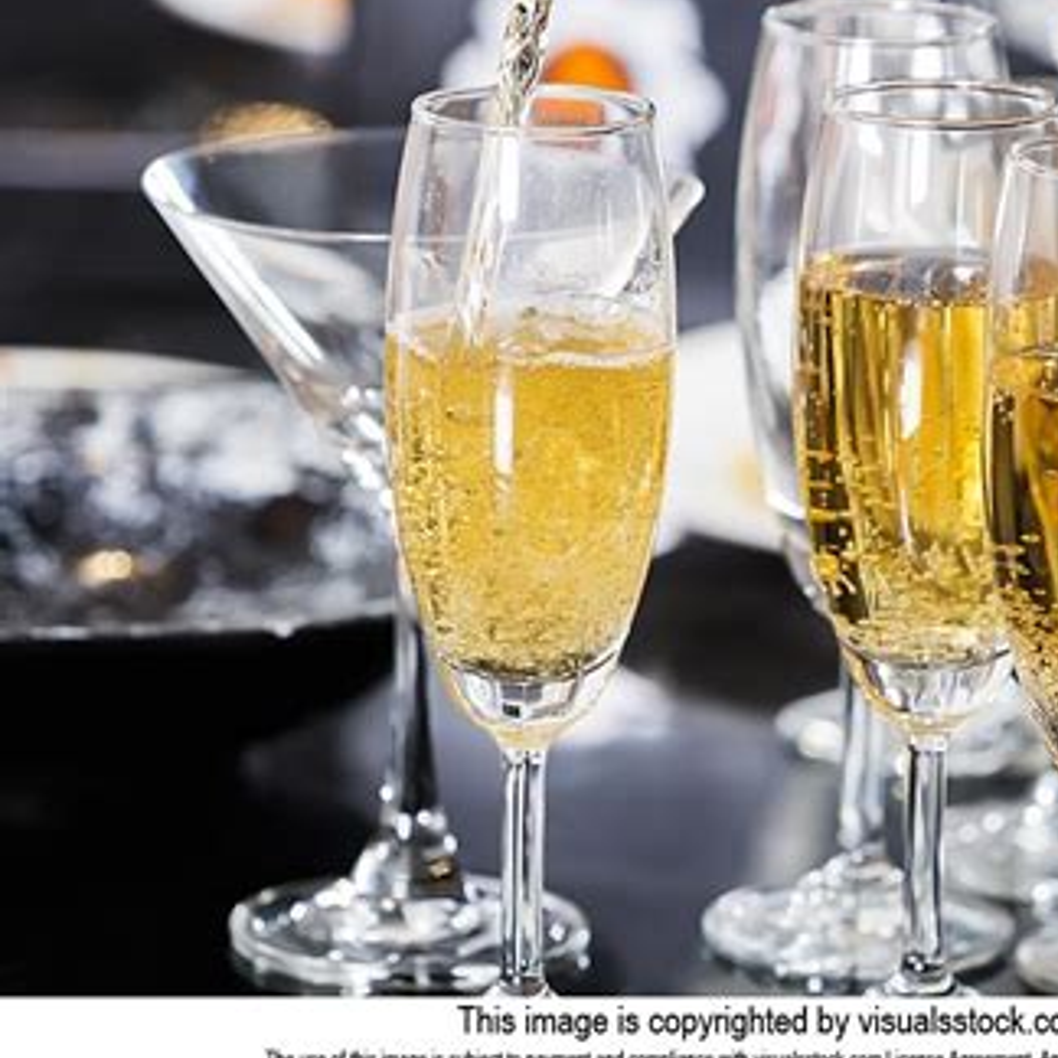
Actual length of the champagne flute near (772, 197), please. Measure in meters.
About 0.210 m

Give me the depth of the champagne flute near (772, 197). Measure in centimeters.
About 113.2 cm

